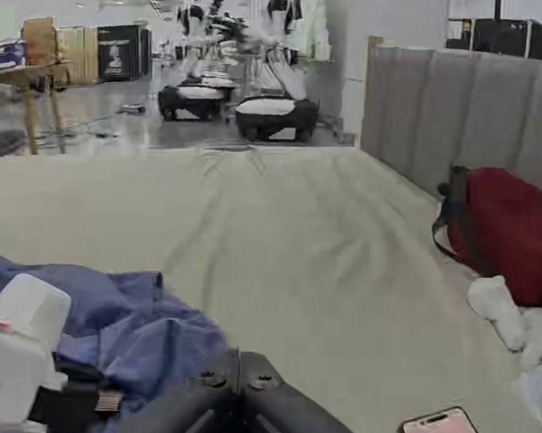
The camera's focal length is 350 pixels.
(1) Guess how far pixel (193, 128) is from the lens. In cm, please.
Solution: Somewhere near 335.3 centimeters.
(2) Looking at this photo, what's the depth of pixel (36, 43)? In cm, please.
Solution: Somewhere near 147.8 centimeters.
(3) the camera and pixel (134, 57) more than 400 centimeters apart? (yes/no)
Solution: Yes.
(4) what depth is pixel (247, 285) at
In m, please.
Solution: 0.489 meters, roughly.
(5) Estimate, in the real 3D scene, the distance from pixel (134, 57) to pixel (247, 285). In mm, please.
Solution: Roughly 7292 millimeters in a straight line.
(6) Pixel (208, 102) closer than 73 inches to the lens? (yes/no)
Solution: No.
